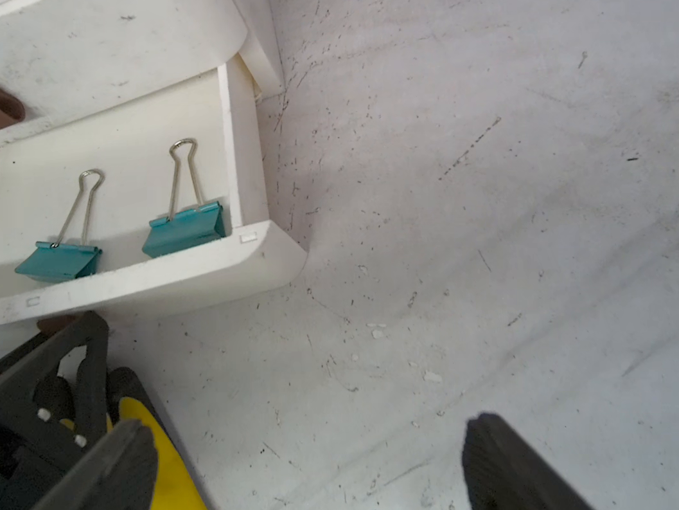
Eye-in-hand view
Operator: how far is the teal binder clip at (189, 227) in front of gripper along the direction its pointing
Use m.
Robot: 0.181m
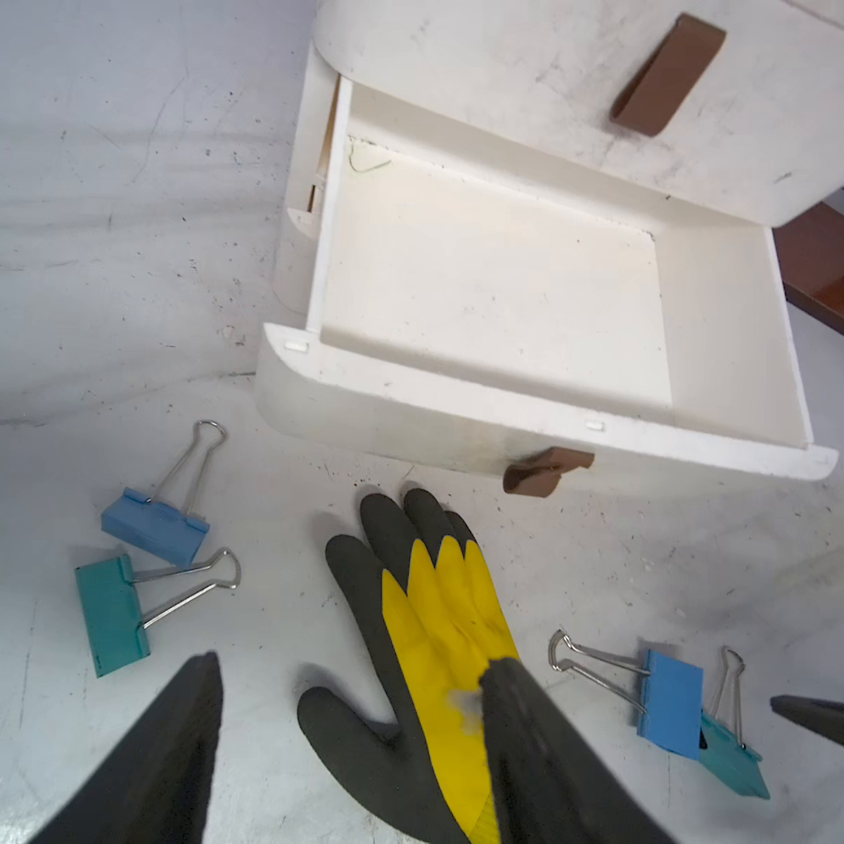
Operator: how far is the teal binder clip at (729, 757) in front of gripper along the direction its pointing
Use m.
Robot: 0.114m
